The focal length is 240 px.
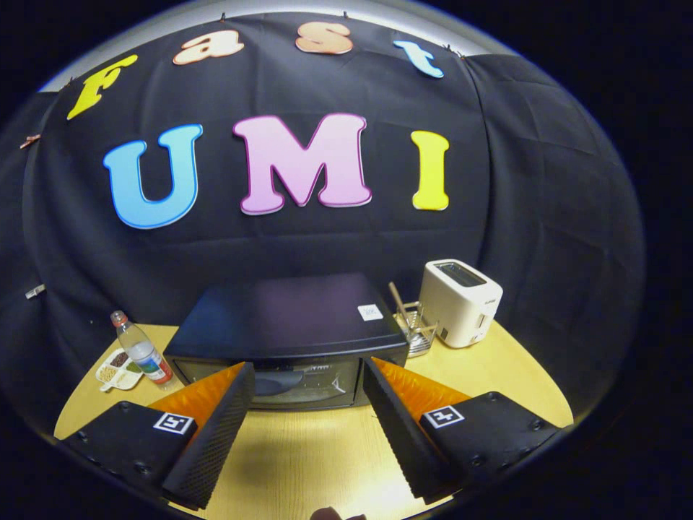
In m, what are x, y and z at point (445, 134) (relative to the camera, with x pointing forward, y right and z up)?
(0.701, 0.385, 0.523)

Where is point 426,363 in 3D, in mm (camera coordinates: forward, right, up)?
(443, 180, -248)

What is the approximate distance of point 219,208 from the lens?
1.894 ft

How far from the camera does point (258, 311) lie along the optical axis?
328 mm

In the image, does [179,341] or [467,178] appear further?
[467,178]

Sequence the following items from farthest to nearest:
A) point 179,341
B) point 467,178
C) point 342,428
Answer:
point 467,178 → point 342,428 → point 179,341

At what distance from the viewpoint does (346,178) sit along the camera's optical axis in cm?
65.9

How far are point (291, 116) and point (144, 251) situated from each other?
0.650 m

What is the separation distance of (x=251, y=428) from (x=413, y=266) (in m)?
0.750

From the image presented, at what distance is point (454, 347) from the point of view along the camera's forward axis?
1.577 feet

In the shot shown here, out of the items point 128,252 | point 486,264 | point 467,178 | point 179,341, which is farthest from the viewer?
point 486,264

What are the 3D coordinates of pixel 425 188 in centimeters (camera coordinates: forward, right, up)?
(74.7, 27.7, 27.9)

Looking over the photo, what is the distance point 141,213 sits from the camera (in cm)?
49.1

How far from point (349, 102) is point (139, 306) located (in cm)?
104.8

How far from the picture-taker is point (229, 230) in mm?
608

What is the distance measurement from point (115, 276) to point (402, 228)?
100.2 cm

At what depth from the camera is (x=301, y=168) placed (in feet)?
2.003

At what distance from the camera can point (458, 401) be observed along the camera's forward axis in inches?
3.23

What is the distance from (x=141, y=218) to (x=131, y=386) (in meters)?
0.542

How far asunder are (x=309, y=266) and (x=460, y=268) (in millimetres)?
441

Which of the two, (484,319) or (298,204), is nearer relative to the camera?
(484,319)

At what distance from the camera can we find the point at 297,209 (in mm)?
649
